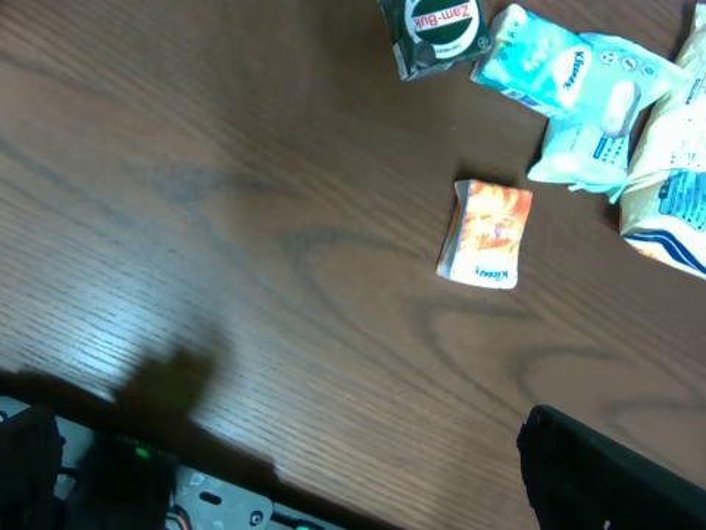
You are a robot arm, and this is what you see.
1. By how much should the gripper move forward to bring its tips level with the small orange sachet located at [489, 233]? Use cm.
approximately 24.0 centimeters
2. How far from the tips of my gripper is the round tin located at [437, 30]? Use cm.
approximately 32.4 centimeters
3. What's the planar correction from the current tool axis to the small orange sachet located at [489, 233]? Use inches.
right by 5.6 inches; down by 2.1 inches
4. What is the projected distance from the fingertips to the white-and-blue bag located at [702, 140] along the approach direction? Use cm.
approximately 28.8 centimeters
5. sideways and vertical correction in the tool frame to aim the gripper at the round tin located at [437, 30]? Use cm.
right by 10.5 centimeters; up by 7.4 centimeters
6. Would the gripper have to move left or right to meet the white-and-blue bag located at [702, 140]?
right
